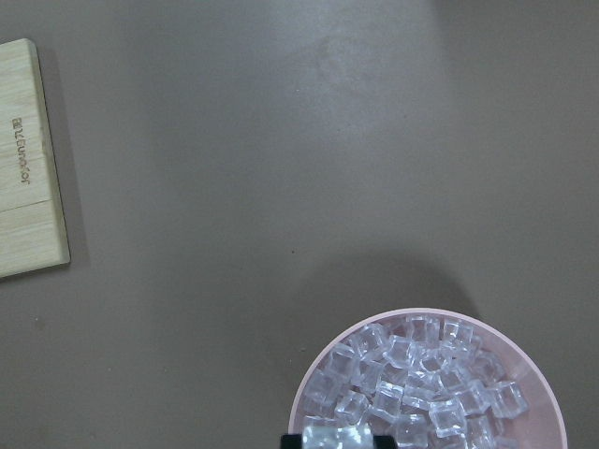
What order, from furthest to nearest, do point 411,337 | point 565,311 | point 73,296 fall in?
point 73,296 > point 565,311 > point 411,337

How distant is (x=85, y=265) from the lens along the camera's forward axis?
44.5 centimetres

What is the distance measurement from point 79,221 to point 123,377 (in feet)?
0.54

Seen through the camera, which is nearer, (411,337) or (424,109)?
(411,337)

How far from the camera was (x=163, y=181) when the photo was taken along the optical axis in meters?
0.44

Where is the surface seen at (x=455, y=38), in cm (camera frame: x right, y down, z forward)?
(15.3, -18.3, 42.9)

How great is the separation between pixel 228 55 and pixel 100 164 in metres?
0.17

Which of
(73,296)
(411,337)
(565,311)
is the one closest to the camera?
(411,337)

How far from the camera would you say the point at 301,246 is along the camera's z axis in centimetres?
42.7

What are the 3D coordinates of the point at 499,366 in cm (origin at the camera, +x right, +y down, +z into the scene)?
(16.2, 11.7, 35.3)

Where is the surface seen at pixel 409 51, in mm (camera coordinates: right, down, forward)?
(109, -171, 432)

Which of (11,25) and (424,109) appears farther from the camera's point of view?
(11,25)

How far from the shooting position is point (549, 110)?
416mm

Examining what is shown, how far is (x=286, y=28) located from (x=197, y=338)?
1.073 ft

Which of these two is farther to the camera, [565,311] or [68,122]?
[68,122]

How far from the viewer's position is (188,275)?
1.428ft

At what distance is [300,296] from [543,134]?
0.922 feet

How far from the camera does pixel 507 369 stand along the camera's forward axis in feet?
1.14

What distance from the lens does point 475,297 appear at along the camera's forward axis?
0.41 m

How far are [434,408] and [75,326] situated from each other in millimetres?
353

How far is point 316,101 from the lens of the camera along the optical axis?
1.431ft

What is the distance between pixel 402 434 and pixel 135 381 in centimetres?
26.2

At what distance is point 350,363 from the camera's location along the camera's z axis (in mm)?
338
